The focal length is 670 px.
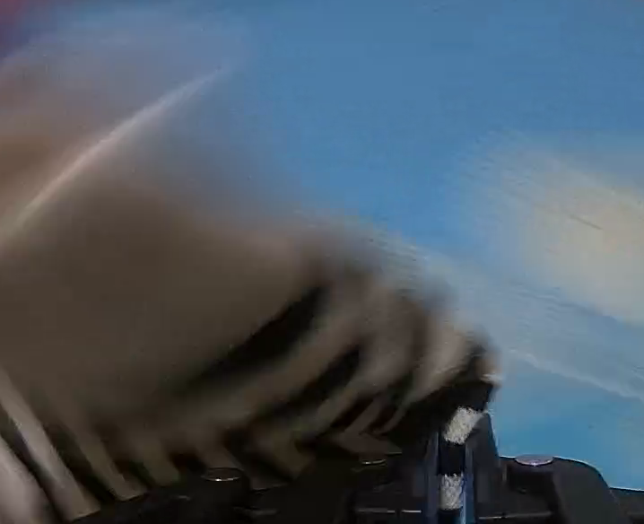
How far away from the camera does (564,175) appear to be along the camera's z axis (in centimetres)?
42.9

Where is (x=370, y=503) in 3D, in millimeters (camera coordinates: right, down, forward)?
(6, 33, 89)

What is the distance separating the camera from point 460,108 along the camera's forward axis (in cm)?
49.9

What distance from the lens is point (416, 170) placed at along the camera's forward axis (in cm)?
42.8

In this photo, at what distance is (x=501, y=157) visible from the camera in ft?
1.456

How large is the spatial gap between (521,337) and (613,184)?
171 mm

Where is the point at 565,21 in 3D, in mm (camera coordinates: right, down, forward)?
(255, -265, 663)

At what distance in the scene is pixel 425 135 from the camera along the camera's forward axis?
1.525ft

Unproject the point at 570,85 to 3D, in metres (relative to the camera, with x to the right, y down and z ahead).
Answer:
(0.209, -0.154, 0.537)

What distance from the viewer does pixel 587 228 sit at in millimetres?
384

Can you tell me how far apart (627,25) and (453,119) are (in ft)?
1.141

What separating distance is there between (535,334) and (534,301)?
0.93 inches

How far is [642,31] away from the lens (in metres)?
0.662

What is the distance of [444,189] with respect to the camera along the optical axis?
411 mm

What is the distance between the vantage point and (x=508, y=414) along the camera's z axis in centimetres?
28.0
